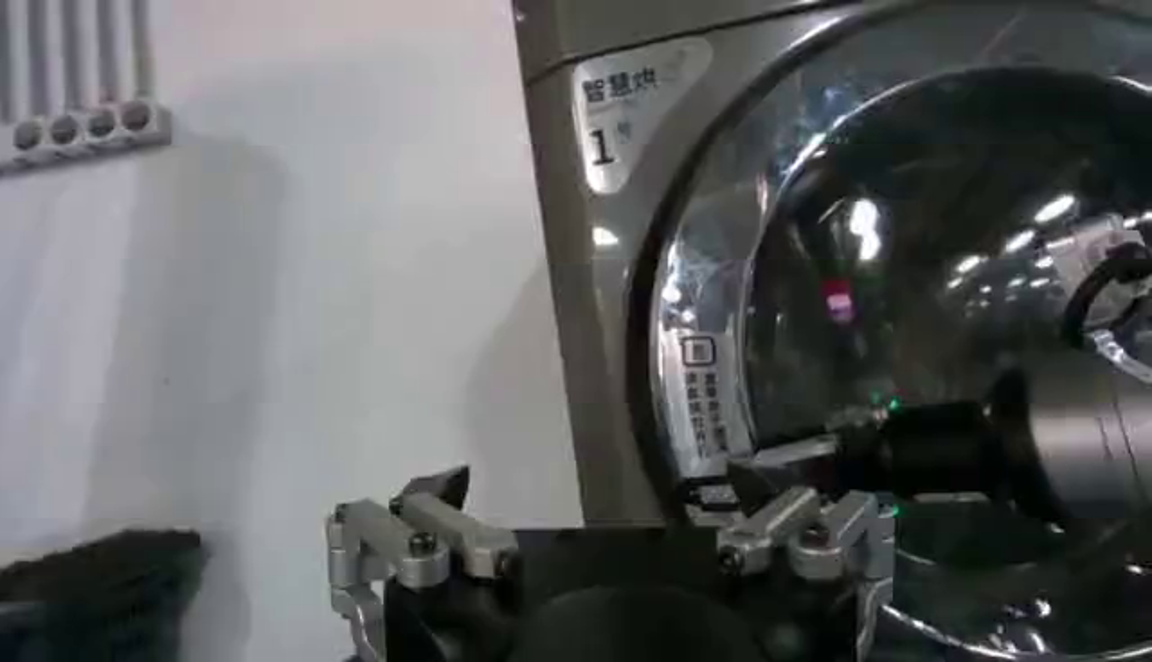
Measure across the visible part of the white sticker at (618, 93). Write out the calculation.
Physical span ≈ 9.1 cm
Opposite edges: (578, 65), (660, 123)
Span in pixels = √((660 − 578)² + (123 − 65)²) = 100 px
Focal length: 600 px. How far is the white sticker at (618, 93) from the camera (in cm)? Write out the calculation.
Depth = focal length × physical span ÷ span in pixels = 600 × 9.1 ÷ 100 = 54.6 cm
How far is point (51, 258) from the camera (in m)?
1.421
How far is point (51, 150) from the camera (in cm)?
140.4
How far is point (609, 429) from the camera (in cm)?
49.9
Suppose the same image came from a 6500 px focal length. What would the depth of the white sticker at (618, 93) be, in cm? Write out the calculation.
Depth = focal length × physical span ÷ span in pixels = 6500 × 9.1 ÷ 100 = 591.5 cm
